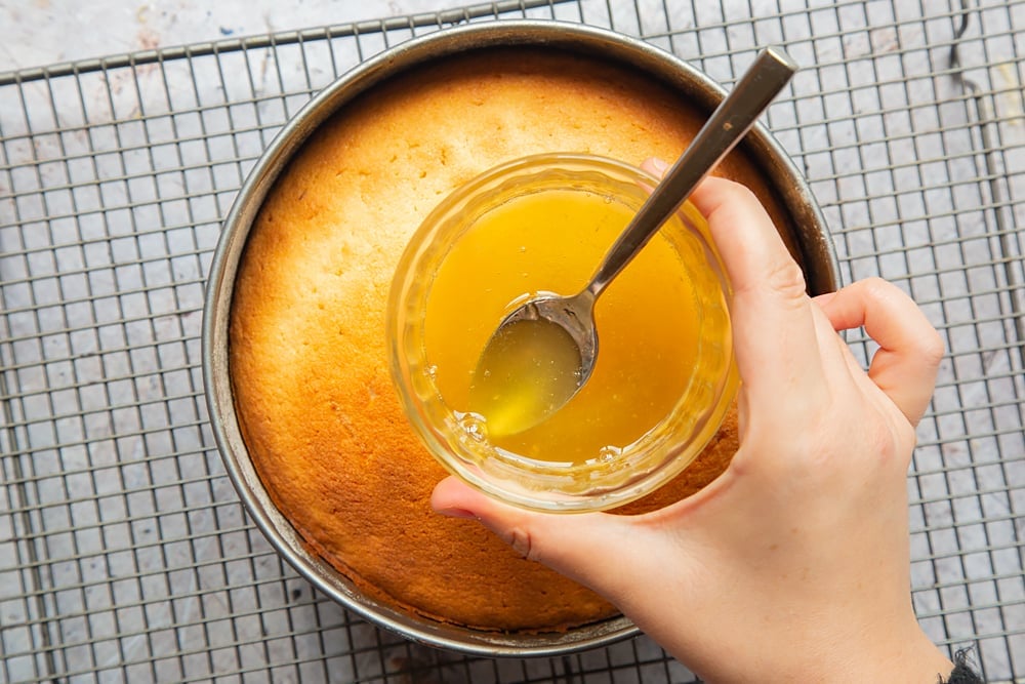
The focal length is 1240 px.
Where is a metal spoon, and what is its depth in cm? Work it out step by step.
Position in the image: (615, 259)
Opposite edges: (489, 432), (784, 53)
Size in the image = √((784 − 489)² + (432 − 53)²) = 480 px
Physical size ≈ 13.3 cm
Distance = focal length × physical size / size in the image = 1240 × 13.3 / 480 = 34.4 cm
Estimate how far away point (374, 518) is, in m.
0.39
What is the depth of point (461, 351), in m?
0.35
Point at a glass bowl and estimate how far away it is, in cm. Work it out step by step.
Position in the image: (633, 323)
Opposite edges: (449, 197), (680, 471)
Size in the image = √((680 − 449)² + (471 − 197)²) = 358 px
Physical size ≈ 10.1 cm
Distance = focal length × physical size / size in the image = 1240 × 10.1 / 358 = 35.0 cm
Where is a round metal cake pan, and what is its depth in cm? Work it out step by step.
Position in the image: (285, 153)
Opposite edges: (285, 558), (623, 40)
Size in the image = √((623 − 285)² + (558 − 40)²) = 619 px
Physical size ≈ 18.7 cm
Distance = focal length × physical size / size in the image = 1240 × 18.7 / 619 = 37.5 cm
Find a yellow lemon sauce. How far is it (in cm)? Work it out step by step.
Position in the image: (620, 316)
Opposite edges: (452, 246), (684, 392)
Size in the image = √((684 − 452)² + (392 − 246)²) = 274 px
Physical size ≈ 7.7 cm
Distance = focal length × physical size / size in the image = 1240 × 7.7 / 274 = 34.8 cm
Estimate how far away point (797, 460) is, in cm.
33.7
